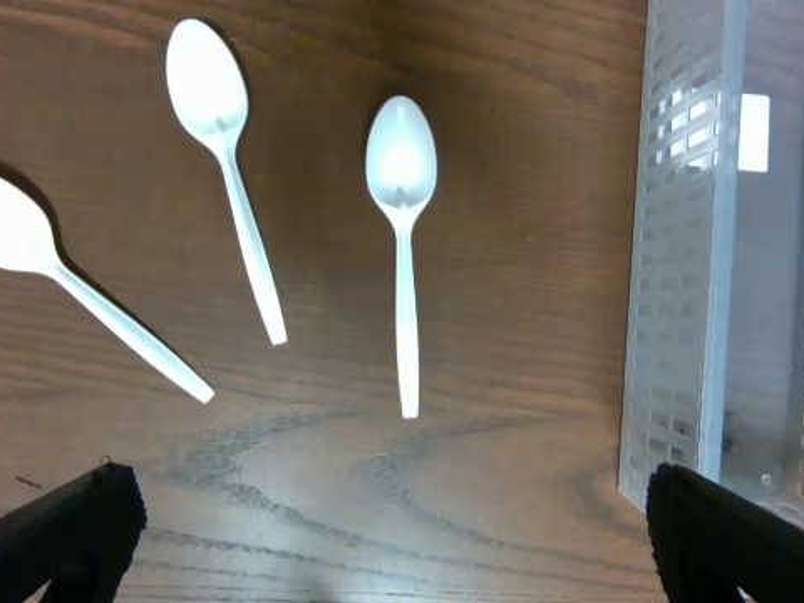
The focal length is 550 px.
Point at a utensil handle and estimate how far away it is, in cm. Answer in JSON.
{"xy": [151, 349], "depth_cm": 28.2}
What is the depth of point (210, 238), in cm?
28.7
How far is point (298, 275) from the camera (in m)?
0.291
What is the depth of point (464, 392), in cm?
30.0
